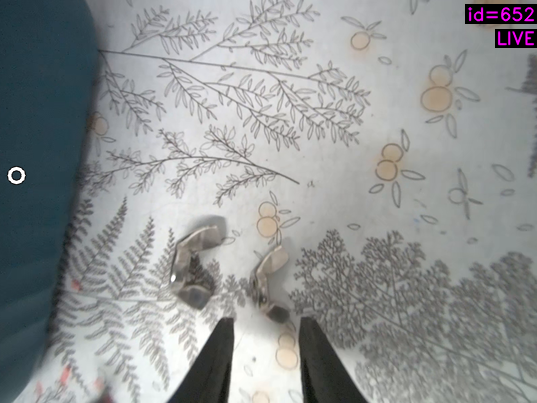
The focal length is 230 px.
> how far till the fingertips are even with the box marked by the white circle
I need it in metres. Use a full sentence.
The gripper's remaining advance to be level with the box marked by the white circle is 0.018 meters.
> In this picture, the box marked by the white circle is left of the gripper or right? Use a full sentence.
To line up with the box marked by the white circle, the gripper must shift left.
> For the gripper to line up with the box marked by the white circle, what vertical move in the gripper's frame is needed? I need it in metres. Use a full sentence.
To line the gripper up with the box marked by the white circle in its own frame, it must move 0.058 meters up.
